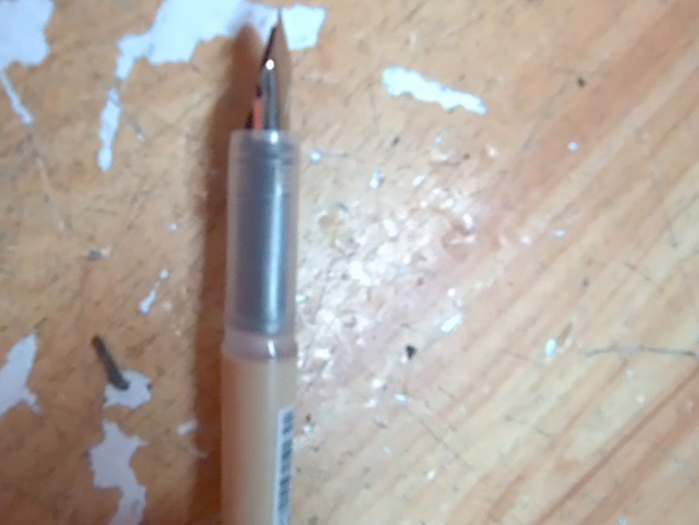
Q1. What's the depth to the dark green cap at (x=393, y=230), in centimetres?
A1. The camera can't see the dark green cap from here.

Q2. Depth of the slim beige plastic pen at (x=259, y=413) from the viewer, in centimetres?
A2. 8.0 centimetres

